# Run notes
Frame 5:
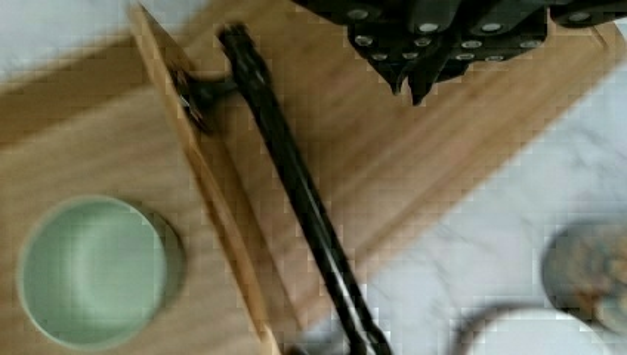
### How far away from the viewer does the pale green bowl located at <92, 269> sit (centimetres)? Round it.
38cm.

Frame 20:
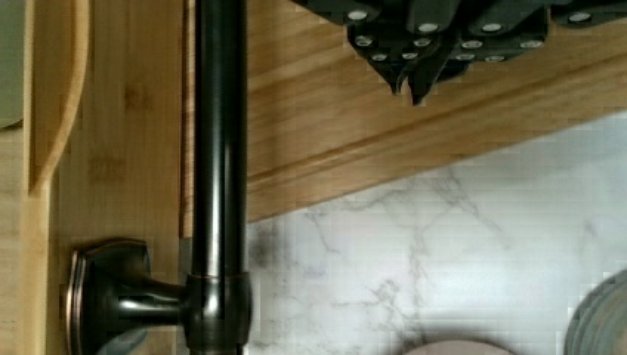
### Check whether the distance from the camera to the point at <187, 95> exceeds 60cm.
Nope.

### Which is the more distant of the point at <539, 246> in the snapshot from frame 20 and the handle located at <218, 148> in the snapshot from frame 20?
The point at <539, 246> in the snapshot from frame 20.

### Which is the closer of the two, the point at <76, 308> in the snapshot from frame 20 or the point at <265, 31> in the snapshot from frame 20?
The point at <76, 308> in the snapshot from frame 20.

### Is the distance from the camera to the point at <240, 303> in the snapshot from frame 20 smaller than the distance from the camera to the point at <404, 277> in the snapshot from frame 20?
Yep.

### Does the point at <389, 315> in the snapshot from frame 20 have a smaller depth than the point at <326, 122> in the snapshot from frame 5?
Yep.

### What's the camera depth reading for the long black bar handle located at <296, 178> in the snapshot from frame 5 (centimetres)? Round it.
33cm.

